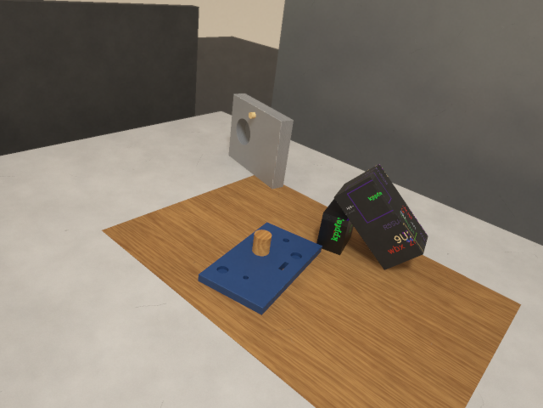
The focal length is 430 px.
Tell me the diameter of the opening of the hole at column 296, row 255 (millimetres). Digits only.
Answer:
13
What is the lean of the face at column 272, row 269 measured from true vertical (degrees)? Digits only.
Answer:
90
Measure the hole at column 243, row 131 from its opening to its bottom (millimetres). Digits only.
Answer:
17
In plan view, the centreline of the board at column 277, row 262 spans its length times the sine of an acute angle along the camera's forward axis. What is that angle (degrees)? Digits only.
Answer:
59
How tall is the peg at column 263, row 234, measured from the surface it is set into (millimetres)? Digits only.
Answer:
22
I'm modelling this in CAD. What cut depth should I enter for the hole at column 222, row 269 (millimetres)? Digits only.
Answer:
4
